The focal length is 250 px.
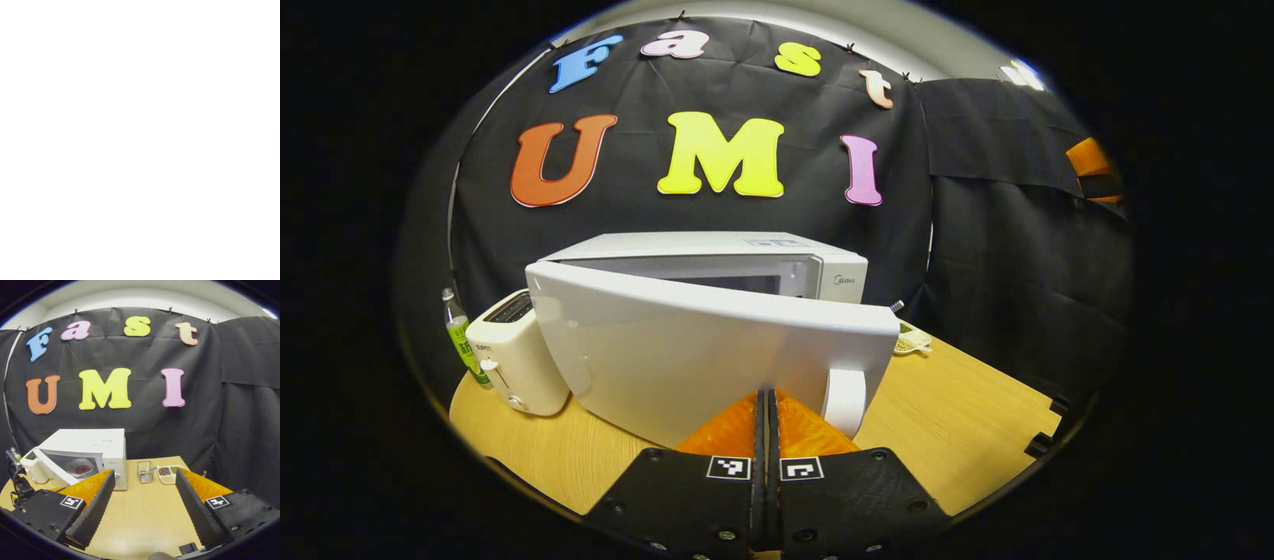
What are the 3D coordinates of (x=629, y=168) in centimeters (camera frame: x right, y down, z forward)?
(-34.3, -30.7, 45.4)

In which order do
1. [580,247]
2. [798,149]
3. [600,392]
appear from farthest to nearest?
[798,149] > [580,247] > [600,392]

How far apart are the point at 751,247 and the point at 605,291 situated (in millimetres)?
182

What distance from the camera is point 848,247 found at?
75.2cm

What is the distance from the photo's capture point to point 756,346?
13.3 cm

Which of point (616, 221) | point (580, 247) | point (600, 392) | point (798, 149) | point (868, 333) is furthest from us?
point (798, 149)

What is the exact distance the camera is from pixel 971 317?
803mm

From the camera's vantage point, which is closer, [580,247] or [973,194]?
[580,247]

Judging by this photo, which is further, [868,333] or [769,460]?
[868,333]

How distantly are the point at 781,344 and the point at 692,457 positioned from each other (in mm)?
81

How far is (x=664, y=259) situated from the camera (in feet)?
0.743

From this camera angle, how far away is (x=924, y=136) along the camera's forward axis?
74.3 centimetres

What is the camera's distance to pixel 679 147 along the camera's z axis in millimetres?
495

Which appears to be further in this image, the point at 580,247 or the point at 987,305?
the point at 987,305

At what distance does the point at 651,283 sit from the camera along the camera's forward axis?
0.140m

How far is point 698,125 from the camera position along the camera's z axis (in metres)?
0.496

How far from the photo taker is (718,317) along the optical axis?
0.422 ft

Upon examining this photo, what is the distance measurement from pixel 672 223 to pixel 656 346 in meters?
0.484

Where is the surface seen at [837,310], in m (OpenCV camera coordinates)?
(0.035, 0.017, 0.135)

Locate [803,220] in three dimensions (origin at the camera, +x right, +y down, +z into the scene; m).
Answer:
(0.080, -0.204, 0.678)

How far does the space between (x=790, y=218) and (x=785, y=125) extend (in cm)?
33.5

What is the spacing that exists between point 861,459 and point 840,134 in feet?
2.891

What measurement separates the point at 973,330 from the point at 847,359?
1.088m
